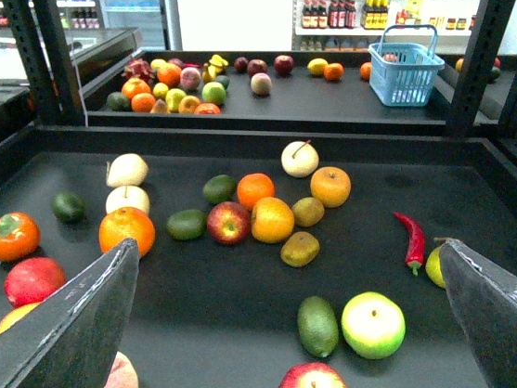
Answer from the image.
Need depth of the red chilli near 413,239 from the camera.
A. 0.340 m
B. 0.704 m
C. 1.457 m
B.

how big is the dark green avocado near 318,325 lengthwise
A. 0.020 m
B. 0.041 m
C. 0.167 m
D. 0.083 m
D.

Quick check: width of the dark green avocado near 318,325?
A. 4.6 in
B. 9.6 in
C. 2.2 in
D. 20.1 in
C.

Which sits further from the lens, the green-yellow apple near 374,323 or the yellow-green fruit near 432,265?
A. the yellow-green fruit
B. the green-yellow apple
A.

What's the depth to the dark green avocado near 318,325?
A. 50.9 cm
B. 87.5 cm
A.

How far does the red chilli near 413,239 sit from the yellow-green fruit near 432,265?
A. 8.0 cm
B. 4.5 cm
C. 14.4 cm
A.

